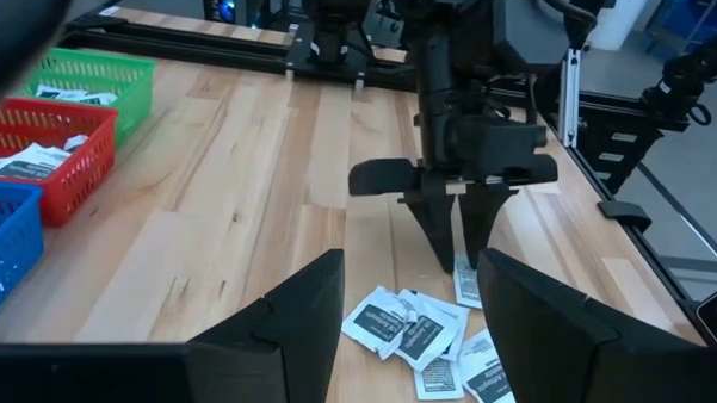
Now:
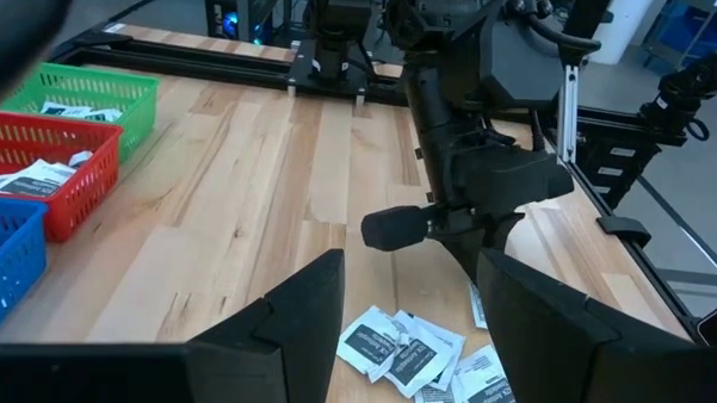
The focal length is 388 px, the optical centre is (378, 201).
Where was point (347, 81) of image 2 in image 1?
[346, 65]
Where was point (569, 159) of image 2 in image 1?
[570, 144]
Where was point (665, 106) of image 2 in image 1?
[668, 91]
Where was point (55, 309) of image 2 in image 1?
[53, 293]
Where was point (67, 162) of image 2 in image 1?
[62, 146]
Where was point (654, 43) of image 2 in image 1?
[657, 28]
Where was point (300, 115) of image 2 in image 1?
[298, 99]
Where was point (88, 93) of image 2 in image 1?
[83, 77]
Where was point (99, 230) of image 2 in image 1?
[96, 215]
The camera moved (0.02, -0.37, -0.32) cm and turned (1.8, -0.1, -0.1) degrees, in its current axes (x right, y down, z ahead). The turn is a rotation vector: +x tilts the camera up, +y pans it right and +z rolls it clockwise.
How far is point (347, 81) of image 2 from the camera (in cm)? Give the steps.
Same point in image 1: (346, 65)
Lens distortion: small
Corrected for the turn = (346, 65) rotated by (-1.8, 0.1, 0.1) degrees = (347, 79)
Parallax in y = 79 - 81 = -2 px, too small to triangulate
Depth by eye ~ 61.2 cm
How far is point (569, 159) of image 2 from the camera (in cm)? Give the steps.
Same point in image 1: (570, 144)
Lens distortion: small
Corrected for the turn = (570, 144) rotated by (-1.8, 0.1, 0.1) degrees = (570, 157)
Parallax in y = 157 - 159 = -2 px, too small to triangulate
Depth by eye ~ 57.6 cm
